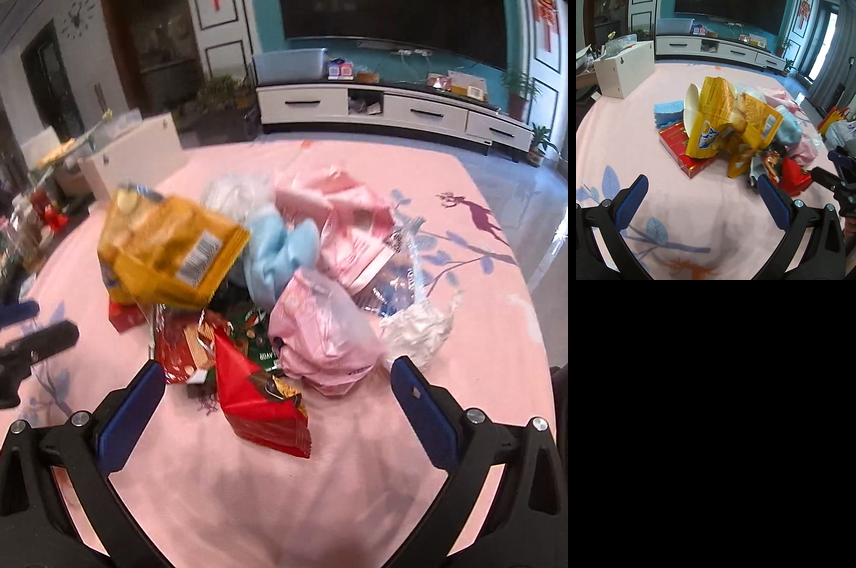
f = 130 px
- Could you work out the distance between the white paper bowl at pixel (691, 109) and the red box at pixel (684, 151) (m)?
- approximately 0.062 m
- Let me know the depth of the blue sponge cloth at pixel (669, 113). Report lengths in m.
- approximately 0.217 m
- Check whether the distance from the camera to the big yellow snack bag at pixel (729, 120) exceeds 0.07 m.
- yes
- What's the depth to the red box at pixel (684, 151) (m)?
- approximately 0.192 m
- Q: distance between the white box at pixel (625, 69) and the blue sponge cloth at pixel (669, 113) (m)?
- approximately 0.172 m
